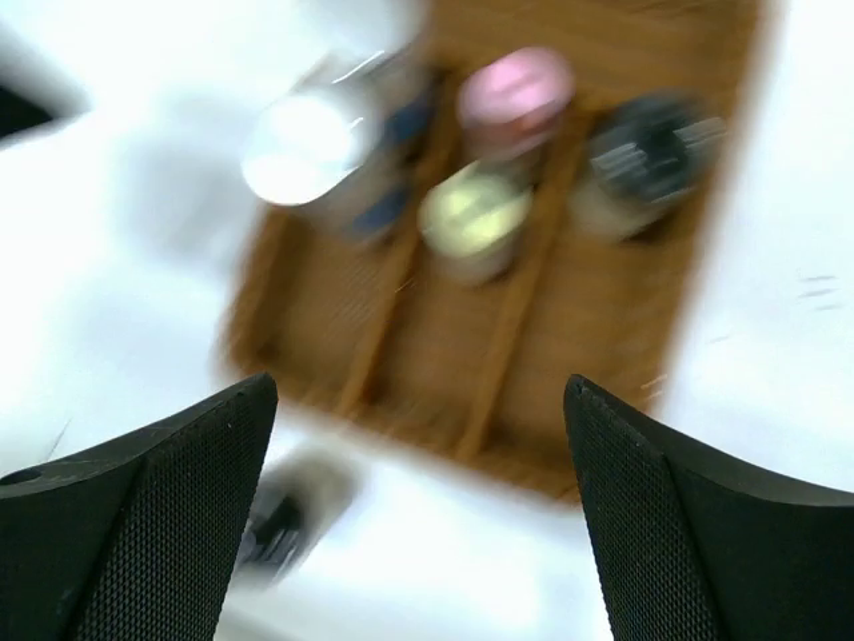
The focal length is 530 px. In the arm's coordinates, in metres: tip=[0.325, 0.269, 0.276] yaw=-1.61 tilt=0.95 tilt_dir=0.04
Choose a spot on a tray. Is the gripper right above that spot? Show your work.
Tray: pixel (455, 370)
Going straight down, the gripper lands at: (467, 365)
Error right in the image ≈ -0.010 m
Error up in the image ≈ -0.003 m
Image right, in the arm's axes = (cos(yaw), sin(yaw)) = (cos(-1.61), sin(-1.61)) = (-0.039, -0.999)
Image up, in the arm's axes = (-sin(yaw), cos(yaw)) = (0.999, -0.039)
Move = error right · image right + error up · image up = -0.010 · (-0.039, -0.999) + (-0.003) · (0.999, -0.039) = (-0.003, 0.010) m
New position = tip + move = (0.325, 0.269) + (-0.003, 0.010) = (0.322, 0.279) m
Length of the move = √((-0.003)² + 0.010²) = 0.010 m
Lined up (within 0.02 m)? 0.010 < 0.02, so yes
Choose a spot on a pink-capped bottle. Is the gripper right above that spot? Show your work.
Pink-capped bottle: pixel (511, 103)
Going straight down, the gripper lands at: (467, 365)
Error right in the image ≈ 0.030 m
Error up in the image ≈ 0.151 m
Image right, in the arm's axes = (cos(yaw), sin(yaw)) = (cos(-1.61), sin(-1.61)) = (-0.039, -0.999)
Image up, in the arm's axes = (-sin(yaw), cos(yaw)) = (0.999, -0.039)
Move = error right · image right + error up · image up = 0.030 · (-0.039, -0.999) + 0.151 · (0.999, -0.039) = (0.150, -0.036) m
New position = tip + move = (0.325, 0.269) + (0.150, -0.036) = (0.475, 0.233) m
Length of the move = √(0.150² + (-0.036)²) = 0.154 m
Lined up (within 0.02 m)? 0.154 ≥ 0.02, so no
